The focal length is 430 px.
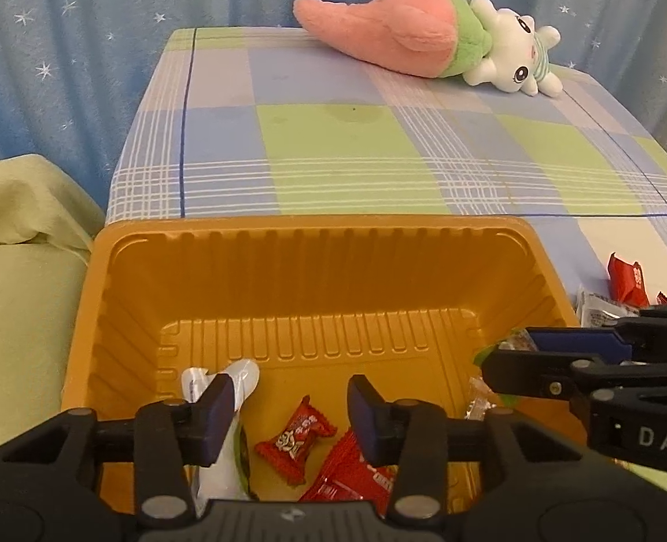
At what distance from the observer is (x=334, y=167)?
0.38 metres

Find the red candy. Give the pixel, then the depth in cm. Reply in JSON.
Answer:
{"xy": [297, 438], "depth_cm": 20.9}

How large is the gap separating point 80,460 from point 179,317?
0.20m

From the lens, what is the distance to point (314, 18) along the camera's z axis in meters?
0.50

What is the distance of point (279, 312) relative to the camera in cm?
27.0

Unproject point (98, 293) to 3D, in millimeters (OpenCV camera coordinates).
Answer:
(-117, 11, 192)

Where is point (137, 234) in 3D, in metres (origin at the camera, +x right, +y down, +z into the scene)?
(-0.107, -0.021, 0.220)

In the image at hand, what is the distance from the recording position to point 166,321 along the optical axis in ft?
0.83

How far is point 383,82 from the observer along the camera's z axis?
0.50m

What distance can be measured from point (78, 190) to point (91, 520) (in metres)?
0.81

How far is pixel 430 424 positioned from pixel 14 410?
67.0 centimetres

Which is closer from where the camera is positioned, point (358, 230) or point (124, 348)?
point (124, 348)

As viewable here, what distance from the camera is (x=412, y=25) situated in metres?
0.43

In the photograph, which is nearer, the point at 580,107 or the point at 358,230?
the point at 358,230

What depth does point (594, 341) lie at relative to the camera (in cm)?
16.5

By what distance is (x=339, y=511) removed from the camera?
60 mm

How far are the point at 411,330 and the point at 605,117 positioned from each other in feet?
1.91

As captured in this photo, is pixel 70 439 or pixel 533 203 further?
pixel 533 203
